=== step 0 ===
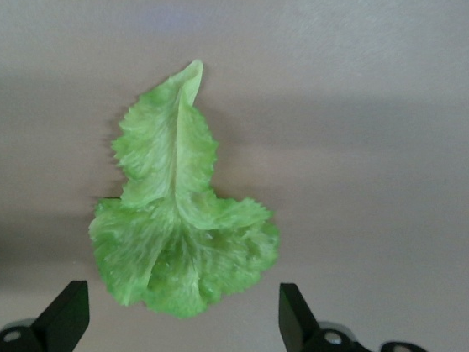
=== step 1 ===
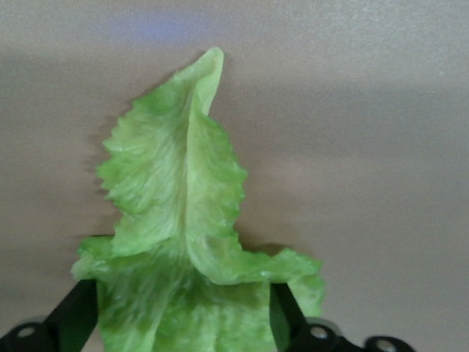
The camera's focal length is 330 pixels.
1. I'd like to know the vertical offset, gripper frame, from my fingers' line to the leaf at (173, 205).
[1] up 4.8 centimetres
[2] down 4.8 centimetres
1
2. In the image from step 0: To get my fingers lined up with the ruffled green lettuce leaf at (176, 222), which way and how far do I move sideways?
left 0.8 centimetres
